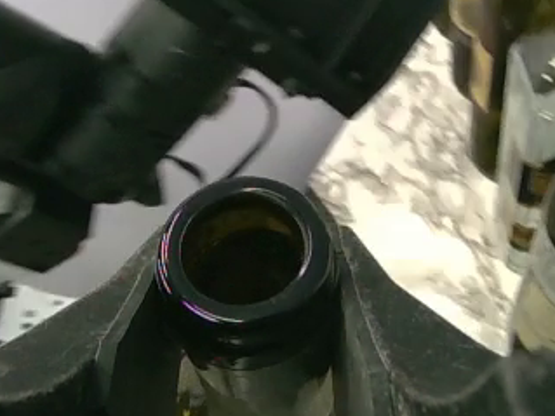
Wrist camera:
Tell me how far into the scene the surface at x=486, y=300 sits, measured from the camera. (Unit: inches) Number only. 22.4
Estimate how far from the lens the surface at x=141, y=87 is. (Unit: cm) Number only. 28.5
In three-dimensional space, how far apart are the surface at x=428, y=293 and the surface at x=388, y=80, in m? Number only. 0.393
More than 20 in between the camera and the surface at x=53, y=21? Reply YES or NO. YES.
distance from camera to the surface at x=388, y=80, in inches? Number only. 10.5
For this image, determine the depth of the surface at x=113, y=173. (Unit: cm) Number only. 31.1
